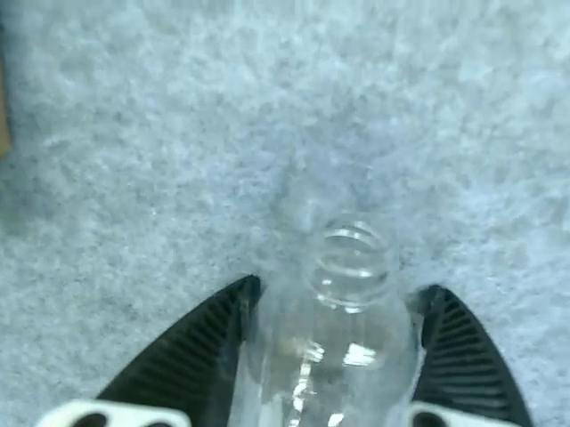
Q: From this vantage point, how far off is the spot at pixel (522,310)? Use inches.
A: 4.5
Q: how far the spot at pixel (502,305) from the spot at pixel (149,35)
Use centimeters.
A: 11.4
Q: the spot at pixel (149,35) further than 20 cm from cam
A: No
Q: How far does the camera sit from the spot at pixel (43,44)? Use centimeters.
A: 9.0
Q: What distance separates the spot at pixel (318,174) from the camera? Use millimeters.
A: 99
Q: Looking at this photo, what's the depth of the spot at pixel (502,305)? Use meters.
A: 0.113
